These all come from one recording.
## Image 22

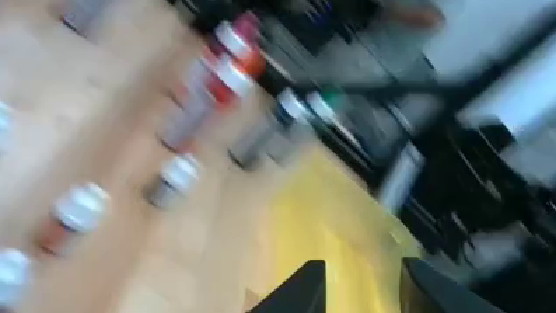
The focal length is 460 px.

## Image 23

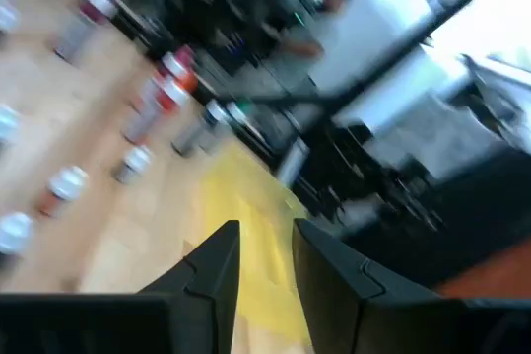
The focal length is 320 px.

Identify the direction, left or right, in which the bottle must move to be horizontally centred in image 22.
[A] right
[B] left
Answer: [A] right
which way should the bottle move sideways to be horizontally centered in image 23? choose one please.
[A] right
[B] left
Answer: [A] right
